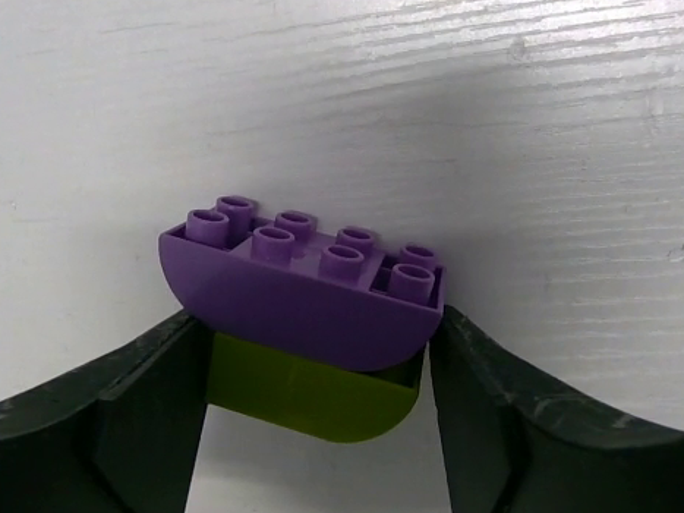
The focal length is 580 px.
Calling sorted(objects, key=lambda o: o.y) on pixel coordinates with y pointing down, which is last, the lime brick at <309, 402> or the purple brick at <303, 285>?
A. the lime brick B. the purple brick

A

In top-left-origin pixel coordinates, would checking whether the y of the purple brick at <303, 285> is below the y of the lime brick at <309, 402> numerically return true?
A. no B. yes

B

